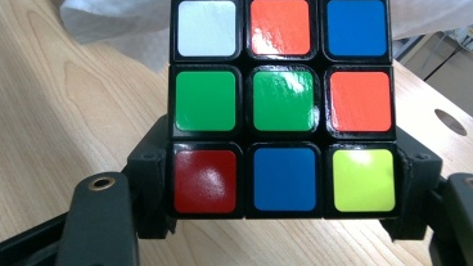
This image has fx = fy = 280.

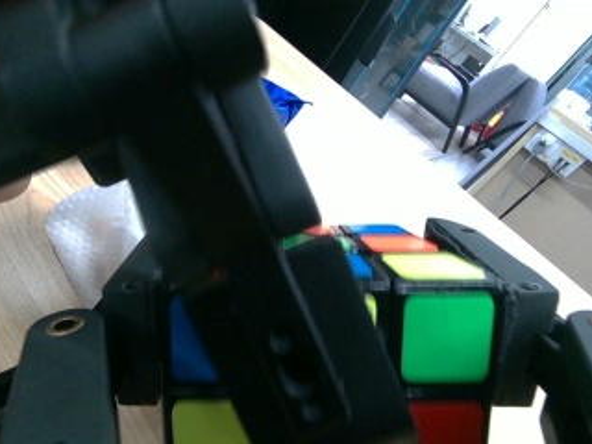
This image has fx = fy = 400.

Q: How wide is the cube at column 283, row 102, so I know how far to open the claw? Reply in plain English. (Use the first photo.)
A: Just about 1.6cm.
